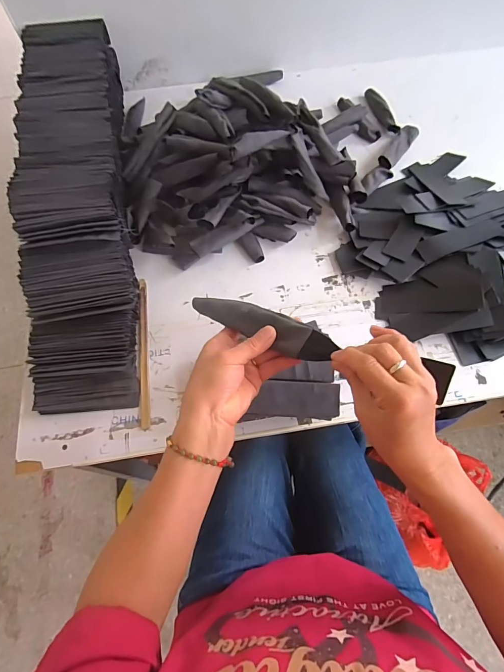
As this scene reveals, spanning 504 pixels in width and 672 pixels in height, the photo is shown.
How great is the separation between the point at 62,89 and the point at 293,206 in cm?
48.1

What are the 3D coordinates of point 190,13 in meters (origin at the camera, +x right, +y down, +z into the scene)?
(-0.136, -0.713, 0.826)

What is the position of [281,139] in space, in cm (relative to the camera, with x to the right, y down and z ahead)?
(5.2, -33.7, 63.0)

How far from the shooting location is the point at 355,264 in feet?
2.143

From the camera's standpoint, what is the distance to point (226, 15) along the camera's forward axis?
84.0 centimetres

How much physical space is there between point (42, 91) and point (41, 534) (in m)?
1.258

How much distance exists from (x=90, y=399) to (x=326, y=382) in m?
0.354

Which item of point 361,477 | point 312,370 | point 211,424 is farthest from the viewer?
point 361,477

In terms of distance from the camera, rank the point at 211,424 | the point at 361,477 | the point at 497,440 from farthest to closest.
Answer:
1. the point at 497,440
2. the point at 361,477
3. the point at 211,424

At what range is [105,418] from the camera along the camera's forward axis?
0.546 meters

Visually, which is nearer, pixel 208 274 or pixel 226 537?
pixel 226 537

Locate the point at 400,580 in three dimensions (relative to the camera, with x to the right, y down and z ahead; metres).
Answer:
(0.211, 0.347, 0.486)

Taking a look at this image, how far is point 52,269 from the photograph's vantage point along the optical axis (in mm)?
551

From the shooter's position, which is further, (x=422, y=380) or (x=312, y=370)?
(x=312, y=370)

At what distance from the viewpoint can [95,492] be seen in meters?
1.232

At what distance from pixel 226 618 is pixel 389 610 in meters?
0.155

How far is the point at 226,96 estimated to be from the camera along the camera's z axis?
26.02 inches

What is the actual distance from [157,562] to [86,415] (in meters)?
0.298

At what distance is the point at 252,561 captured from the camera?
50.3 cm

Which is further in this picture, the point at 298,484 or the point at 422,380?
the point at 298,484

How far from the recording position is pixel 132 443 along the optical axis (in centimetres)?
53.1

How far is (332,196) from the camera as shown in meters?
0.702

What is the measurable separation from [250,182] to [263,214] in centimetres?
6.8
